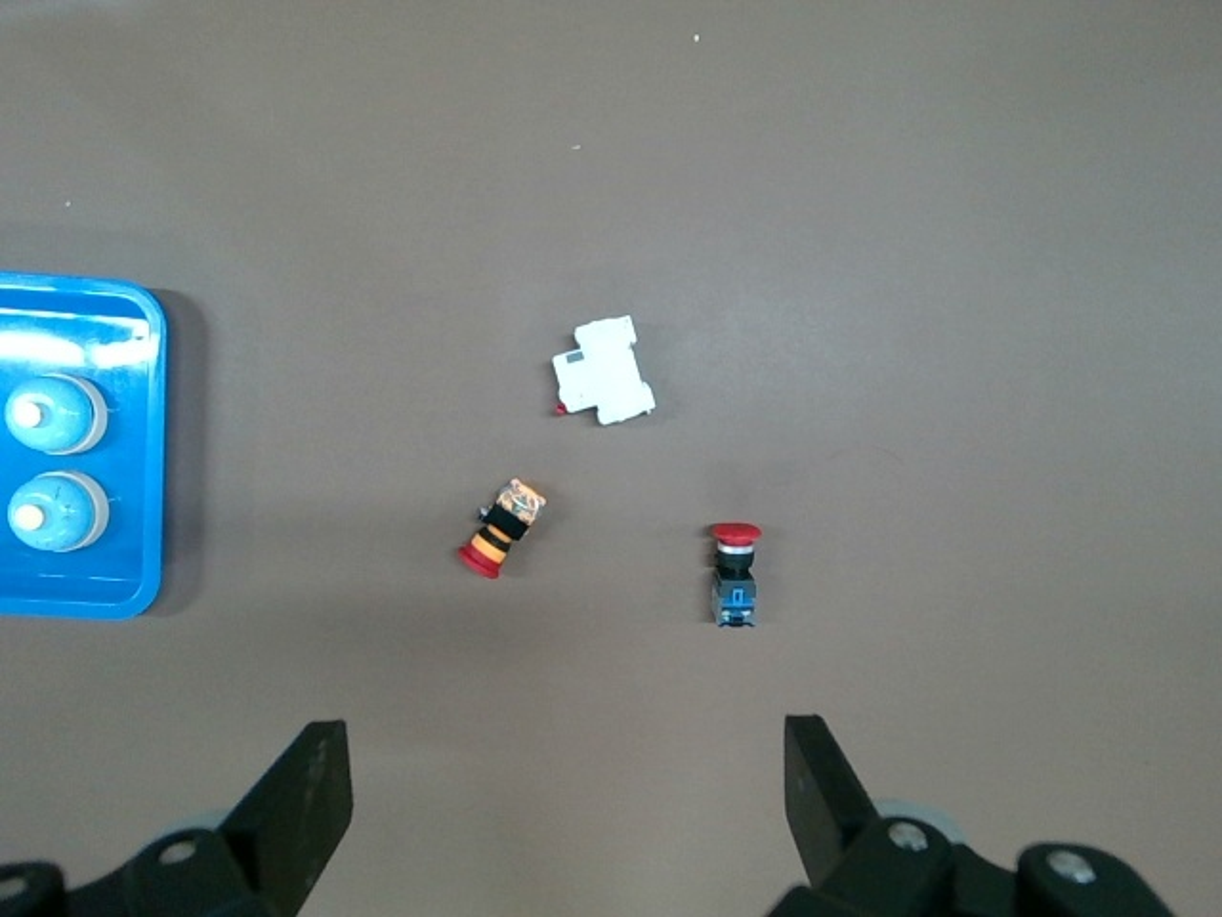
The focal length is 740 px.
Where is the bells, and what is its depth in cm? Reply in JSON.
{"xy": [48, 413], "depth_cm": 55.2}
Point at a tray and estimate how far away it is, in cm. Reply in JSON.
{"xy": [149, 459], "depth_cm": 56.4}
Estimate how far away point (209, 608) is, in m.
0.61
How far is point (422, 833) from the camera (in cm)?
62.5
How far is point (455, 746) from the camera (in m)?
0.62
